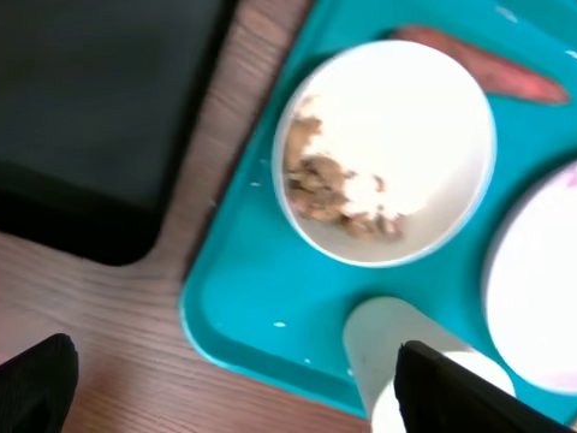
Operator: Which way should I slide the picture under the crop box to centre the black tray near (27, 98), left or right?
Robot: right
Operator: To tow the black tray near (27, 98) further from the centre of the photo, which side of it should the rope be tied to, right or left?
Robot: left
